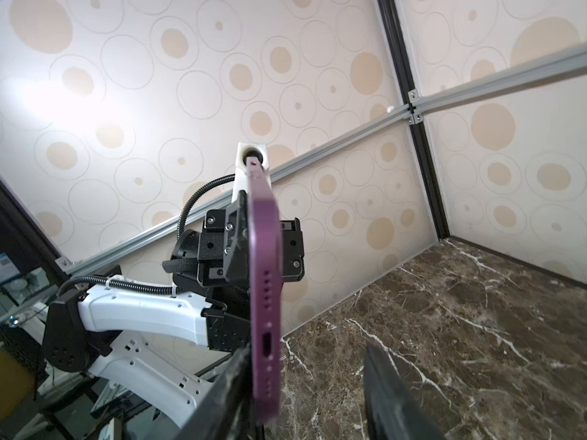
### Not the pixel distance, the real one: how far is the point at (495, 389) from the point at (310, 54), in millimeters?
About 788 millimeters

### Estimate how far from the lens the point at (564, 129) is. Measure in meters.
About 0.419 meters

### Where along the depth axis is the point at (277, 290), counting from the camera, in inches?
About 2.7 inches

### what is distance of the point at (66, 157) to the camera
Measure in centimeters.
About 60.1 centimeters

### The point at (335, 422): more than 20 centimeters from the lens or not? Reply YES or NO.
YES

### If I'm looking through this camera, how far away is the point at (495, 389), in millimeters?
About 397 millimeters

